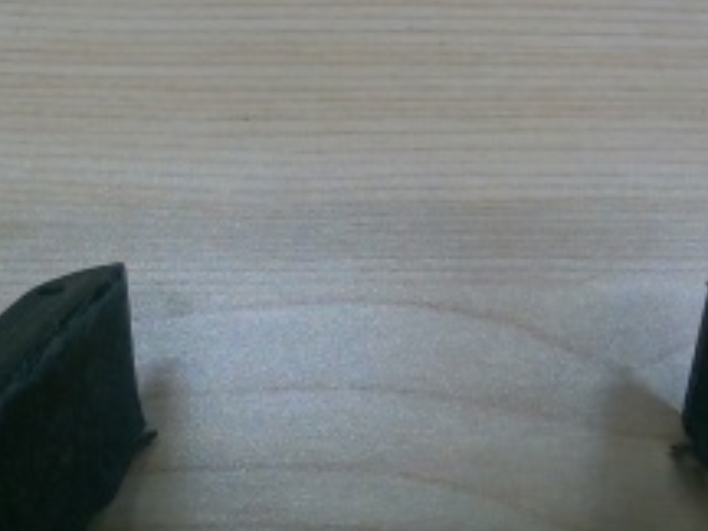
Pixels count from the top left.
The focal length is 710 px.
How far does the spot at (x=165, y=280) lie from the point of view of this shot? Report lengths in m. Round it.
0.12 metres.
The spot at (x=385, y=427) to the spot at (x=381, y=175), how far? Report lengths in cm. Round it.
5 centimetres.
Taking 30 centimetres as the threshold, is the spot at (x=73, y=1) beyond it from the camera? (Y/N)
N.
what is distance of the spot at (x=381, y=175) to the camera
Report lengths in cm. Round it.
13 centimetres.
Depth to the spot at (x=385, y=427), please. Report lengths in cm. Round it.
11 centimetres.
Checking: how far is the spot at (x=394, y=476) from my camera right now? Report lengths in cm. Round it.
11 centimetres.
